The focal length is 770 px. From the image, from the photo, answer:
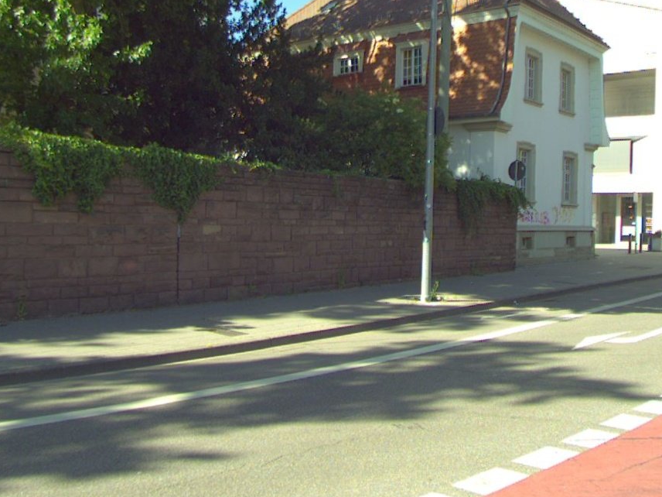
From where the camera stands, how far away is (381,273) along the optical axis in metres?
17.5

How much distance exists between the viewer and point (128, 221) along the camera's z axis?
469 inches

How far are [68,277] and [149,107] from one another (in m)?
5.98

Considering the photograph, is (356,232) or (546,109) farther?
(546,109)

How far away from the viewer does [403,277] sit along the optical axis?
1832 cm

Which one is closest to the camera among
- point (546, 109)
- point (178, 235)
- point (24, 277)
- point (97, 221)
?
point (24, 277)

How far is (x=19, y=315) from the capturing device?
10.5 meters

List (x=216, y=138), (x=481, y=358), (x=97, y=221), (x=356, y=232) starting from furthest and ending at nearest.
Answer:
(x=216, y=138) → (x=356, y=232) → (x=97, y=221) → (x=481, y=358)

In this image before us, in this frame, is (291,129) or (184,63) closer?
(184,63)

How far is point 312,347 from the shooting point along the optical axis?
993cm

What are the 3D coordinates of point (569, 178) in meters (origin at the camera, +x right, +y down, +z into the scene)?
(8.82, -2.52, 29.06)

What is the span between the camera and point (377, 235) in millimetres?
17357

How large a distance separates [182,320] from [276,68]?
8.91 meters

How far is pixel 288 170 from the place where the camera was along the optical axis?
14.8m

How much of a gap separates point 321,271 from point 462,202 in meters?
5.89

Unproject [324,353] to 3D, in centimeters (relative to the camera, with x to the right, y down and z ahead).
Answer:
(-9, 123, 943)

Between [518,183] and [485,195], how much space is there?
251cm

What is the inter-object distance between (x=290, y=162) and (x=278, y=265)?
2.20m

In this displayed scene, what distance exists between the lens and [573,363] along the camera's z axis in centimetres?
884

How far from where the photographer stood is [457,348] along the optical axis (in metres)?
9.84

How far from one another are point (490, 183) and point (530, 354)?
1261cm

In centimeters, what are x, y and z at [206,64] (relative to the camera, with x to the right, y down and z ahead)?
(-265, -375, 1612)

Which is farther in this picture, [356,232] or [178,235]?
[356,232]
